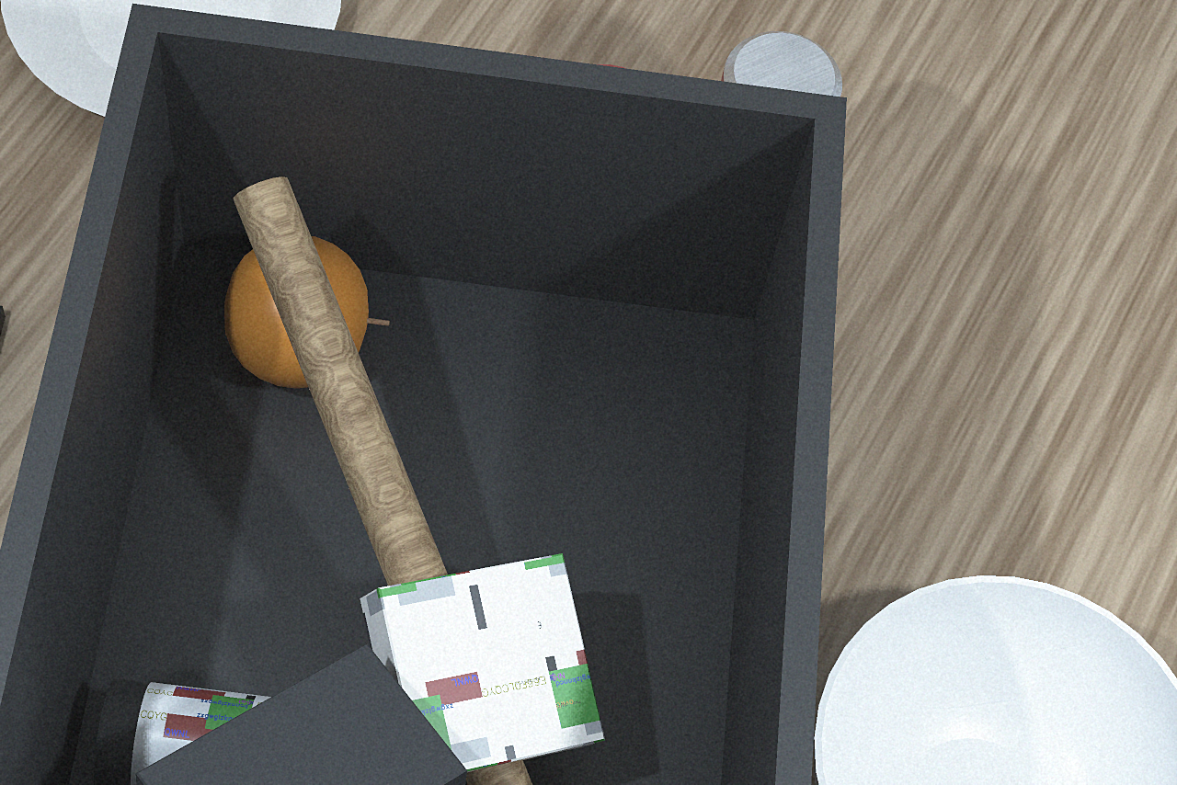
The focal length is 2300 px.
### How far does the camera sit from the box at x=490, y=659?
~0.931 m

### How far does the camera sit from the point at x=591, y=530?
~1.043 m

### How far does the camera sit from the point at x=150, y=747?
~0.928 m

